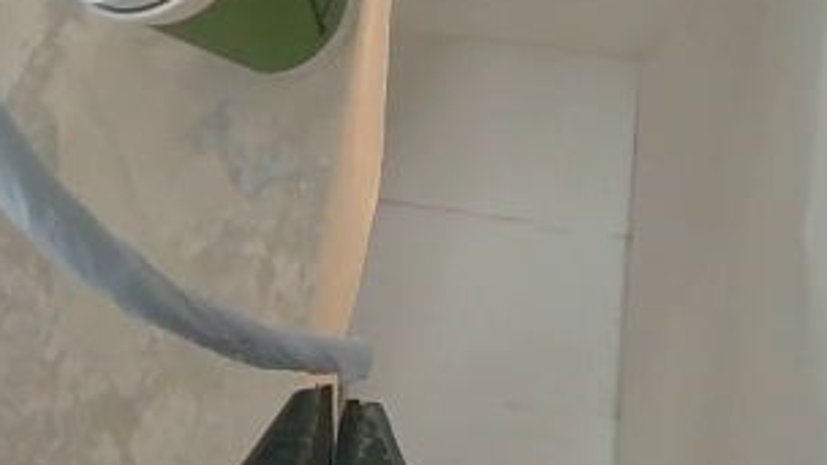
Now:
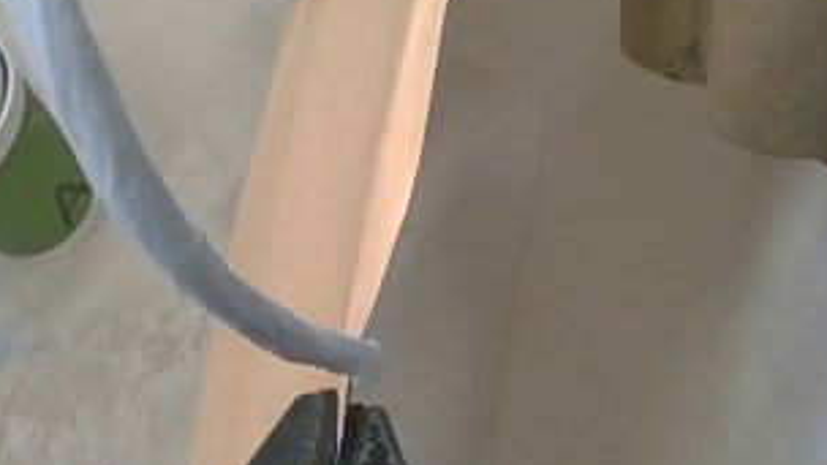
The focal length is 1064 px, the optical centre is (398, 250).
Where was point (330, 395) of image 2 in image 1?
on the gripper
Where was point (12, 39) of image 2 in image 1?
out of view
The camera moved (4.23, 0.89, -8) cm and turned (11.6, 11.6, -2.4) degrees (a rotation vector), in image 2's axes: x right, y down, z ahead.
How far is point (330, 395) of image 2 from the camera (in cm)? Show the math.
Match in image 1: it moves with the camera, so can't triangulate
Depth by eye: about 13.9 cm
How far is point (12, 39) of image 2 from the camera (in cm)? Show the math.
Match in image 1: out of view, so can't triangulate
Depth by eye: about 61.6 cm
